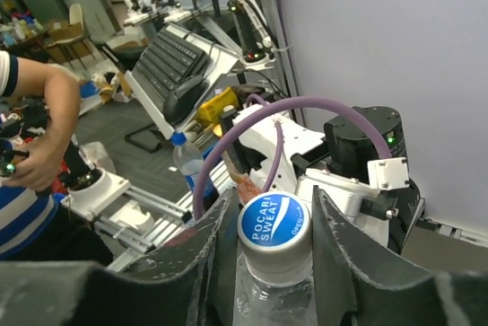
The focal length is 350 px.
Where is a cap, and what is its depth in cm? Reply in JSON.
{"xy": [274, 230], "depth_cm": 13.1}
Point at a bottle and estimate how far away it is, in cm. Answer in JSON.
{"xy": [275, 291], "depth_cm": 14.1}
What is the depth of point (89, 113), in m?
3.661
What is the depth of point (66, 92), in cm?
88.8
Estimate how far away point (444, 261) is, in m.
0.667
